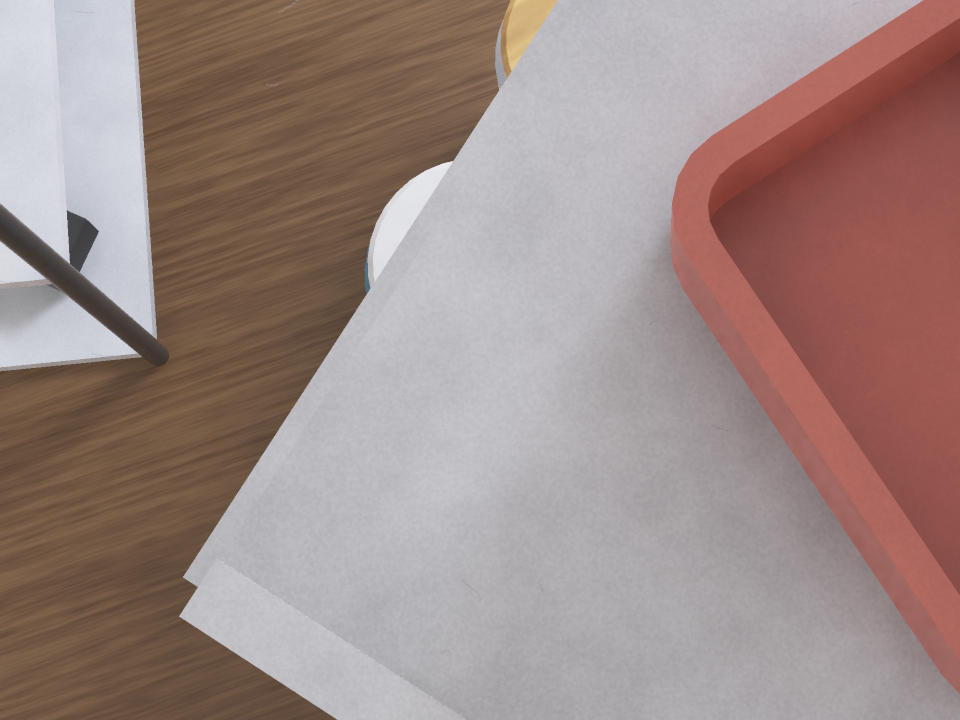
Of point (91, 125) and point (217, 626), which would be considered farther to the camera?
point (91, 125)

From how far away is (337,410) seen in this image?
17.74 inches

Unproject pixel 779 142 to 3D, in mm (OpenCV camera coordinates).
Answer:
(53, -38, 428)

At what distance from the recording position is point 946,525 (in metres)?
0.437

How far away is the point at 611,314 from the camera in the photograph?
45.0 cm

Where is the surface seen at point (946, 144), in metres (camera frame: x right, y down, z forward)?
(0.086, -0.040, 0.448)

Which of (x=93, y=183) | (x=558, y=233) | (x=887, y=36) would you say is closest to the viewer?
(x=887, y=36)

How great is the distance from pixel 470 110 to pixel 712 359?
50.3 centimetres

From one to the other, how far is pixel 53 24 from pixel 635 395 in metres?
0.410

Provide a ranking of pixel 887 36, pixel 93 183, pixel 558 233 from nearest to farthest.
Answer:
1. pixel 887 36
2. pixel 558 233
3. pixel 93 183

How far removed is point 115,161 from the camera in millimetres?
936

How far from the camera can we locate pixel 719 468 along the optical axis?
444 millimetres

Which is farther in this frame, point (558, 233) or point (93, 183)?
point (93, 183)

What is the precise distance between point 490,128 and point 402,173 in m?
0.481

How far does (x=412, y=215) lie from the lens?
0.795 meters

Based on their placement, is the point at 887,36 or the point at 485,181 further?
the point at 485,181

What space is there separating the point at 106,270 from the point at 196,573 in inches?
19.53

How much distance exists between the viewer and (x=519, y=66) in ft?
1.506

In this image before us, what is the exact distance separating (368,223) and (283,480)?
0.491 m

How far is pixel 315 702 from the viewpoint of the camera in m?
0.442

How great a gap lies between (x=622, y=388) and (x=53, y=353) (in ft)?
1.686

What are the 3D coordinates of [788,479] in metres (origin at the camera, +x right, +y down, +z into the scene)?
(0.056, 0.022, 0.443)

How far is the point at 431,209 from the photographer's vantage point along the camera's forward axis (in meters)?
0.456
